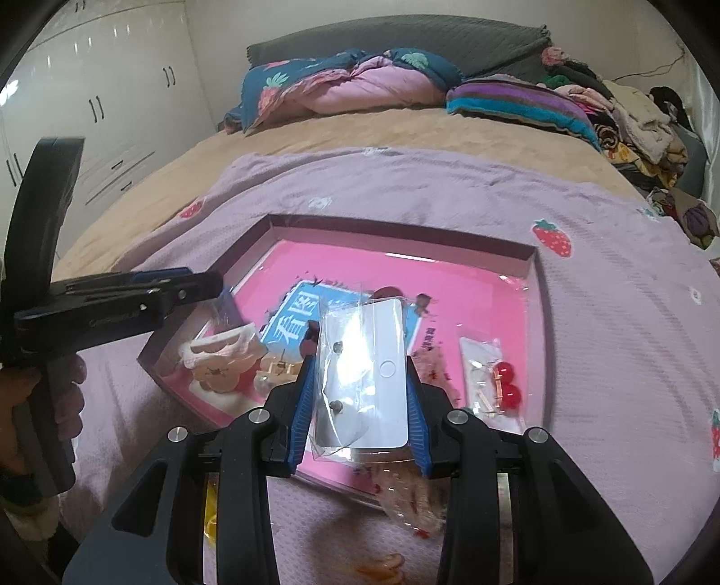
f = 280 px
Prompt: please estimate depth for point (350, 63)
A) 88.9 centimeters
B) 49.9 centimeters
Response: A

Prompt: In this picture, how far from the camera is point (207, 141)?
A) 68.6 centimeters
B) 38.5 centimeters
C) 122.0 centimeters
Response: C

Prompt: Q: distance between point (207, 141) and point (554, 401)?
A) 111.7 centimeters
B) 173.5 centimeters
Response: B

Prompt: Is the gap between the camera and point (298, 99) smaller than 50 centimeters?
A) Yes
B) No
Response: B

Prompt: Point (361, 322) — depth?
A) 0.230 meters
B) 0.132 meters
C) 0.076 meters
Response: B

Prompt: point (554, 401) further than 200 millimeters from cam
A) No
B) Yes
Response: A

